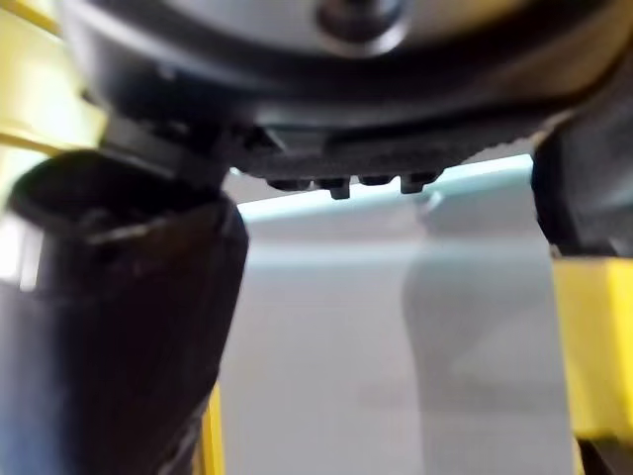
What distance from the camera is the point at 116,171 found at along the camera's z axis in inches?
1.96

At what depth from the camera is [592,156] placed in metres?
0.10

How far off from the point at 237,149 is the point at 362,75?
28 mm

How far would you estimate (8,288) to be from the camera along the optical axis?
0.134ft

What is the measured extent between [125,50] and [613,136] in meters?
0.13

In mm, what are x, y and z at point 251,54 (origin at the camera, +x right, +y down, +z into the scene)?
(-11, -29, 46)

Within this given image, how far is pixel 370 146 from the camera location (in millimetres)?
62

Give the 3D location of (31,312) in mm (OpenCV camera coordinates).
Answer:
(-43, 10, 43)

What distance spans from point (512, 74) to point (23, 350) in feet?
0.29

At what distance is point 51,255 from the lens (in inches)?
1.62

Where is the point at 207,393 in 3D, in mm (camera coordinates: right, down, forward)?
(-28, 36, 71)

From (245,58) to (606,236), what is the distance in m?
0.14

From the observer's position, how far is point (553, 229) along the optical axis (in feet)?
0.33

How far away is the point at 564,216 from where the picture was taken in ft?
0.32

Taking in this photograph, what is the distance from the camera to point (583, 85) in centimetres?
5.0

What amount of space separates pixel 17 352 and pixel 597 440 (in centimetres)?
21.1

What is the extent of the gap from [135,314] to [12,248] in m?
0.02

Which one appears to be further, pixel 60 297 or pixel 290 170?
pixel 290 170

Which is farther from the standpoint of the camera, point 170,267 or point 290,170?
point 290,170

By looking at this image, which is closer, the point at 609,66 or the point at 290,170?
the point at 609,66

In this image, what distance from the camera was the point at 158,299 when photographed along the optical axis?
0.167 ft
